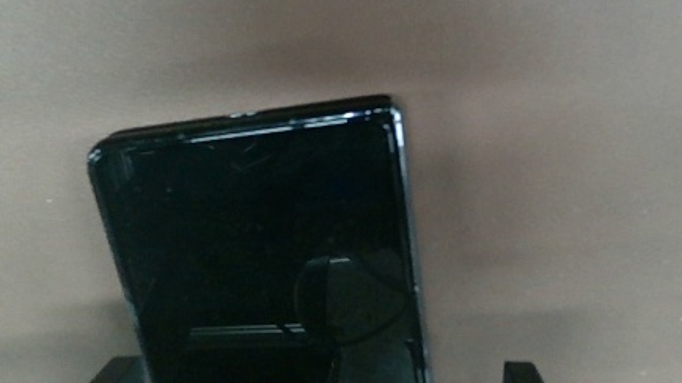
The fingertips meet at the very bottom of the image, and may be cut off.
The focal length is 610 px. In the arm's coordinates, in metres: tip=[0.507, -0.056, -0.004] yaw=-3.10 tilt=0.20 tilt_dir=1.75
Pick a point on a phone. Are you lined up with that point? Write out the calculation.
Phone: at (272, 311)
Going straight down, the gripper lands at: (330, 375)
Offset right in the picture ≈ -0.013 m
Offset up in the picture ≈ 0.026 m
Picture right, in the arm's axes = (cos(yaw), sin(yaw)) = (cos(-3.10), sin(-3.10)) = (-0.999, -0.042)
Picture up, in the arm's axes = (-sin(yaw), cos(yaw)) = (0.042, -0.999)
Move = offset right × picture right + offset up × picture up = -0.013 × (-0.999, -0.042) + 0.026 × (0.042, -0.999) = (0.014, -0.025) m
Target = tip + move = (0.507, -0.056) + (0.014, -0.025) = (0.521, -0.081) m
Distance to move = √(0.014² + (-0.025)²) = 0.029 m
Lined up (within 0.02 m)? 0.029 ≥ 0.02, so no
